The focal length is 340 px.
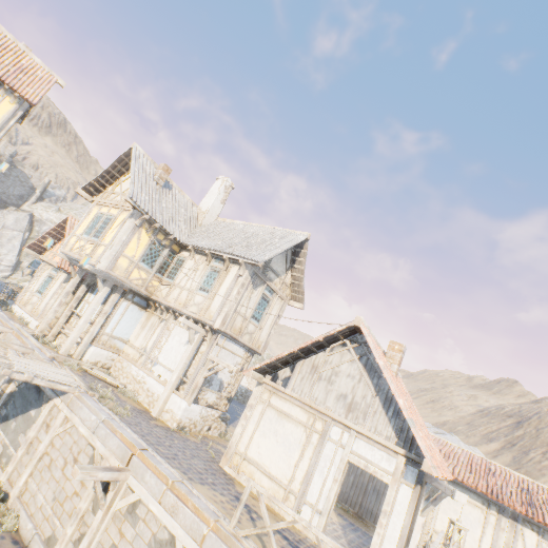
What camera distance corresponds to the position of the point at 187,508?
754cm

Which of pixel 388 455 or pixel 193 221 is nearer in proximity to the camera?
pixel 388 455

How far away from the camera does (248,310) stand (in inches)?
593

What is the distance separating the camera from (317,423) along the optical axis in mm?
10750

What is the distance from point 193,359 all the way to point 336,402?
6325 millimetres

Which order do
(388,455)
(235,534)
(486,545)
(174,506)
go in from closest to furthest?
(235,534) < (174,506) < (388,455) < (486,545)

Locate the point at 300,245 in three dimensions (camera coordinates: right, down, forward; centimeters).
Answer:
(130, -148, 1678)

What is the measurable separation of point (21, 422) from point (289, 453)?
358 inches

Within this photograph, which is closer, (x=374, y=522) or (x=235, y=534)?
(x=235, y=534)

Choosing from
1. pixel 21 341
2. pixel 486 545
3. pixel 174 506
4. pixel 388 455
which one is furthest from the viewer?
pixel 486 545

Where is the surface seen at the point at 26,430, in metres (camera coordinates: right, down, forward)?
(-8.18, 5.14, 11.11)

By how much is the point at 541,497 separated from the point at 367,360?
40.2ft

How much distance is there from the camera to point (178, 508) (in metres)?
7.62

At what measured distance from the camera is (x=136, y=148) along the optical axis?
15849 mm

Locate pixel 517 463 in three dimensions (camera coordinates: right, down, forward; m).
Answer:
(33.84, 26.18, 49.38)

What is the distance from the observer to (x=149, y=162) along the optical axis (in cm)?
1648

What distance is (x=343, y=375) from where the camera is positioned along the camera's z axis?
36.0 ft

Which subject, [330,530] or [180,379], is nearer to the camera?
[330,530]

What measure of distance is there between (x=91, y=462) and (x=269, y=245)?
1020cm

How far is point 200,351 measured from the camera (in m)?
14.2

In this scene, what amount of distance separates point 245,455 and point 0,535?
6.63 metres

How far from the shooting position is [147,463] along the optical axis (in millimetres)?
8585

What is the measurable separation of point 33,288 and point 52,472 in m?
13.3
